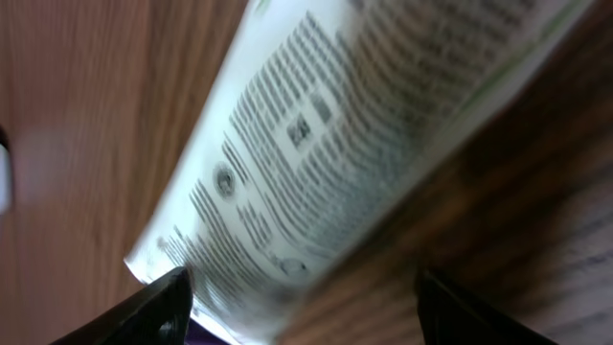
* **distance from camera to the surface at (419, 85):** 3.1 in
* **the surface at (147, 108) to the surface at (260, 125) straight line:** 2.4 in
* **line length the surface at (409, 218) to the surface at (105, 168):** 6.1 in
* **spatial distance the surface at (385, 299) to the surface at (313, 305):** 1.2 in
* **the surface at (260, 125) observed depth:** 4.1 in
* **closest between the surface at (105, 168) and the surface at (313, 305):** the surface at (313, 305)
